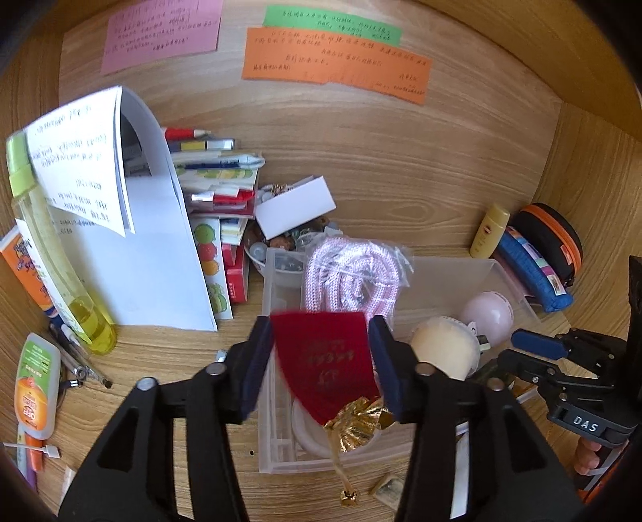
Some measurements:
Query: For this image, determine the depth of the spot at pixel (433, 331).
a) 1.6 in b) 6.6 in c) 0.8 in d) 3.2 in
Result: b
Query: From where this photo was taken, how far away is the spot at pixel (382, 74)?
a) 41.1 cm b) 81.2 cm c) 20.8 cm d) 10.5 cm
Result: c
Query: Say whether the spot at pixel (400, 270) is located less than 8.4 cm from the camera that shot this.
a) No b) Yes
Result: a
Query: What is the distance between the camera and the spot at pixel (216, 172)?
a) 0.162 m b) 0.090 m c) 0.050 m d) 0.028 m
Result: a
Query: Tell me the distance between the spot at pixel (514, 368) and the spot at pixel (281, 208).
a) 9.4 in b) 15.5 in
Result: a
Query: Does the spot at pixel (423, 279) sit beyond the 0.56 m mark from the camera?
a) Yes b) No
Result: b
